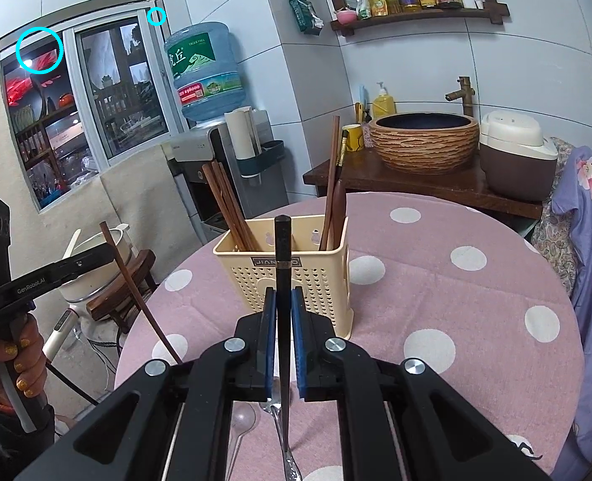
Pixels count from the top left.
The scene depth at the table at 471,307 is 29.6 cm.
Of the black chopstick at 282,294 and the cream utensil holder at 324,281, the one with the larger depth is the cream utensil holder.
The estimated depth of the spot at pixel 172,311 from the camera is 43.0 cm.
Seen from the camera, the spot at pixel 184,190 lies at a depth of 106.2 cm.
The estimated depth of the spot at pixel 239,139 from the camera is 76.8 cm.
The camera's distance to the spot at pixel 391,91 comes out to 91.3 cm.
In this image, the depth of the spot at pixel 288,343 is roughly 12.2 cm.
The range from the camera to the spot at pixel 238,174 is 87.7 cm.
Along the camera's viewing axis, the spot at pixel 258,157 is 81.8 cm out.
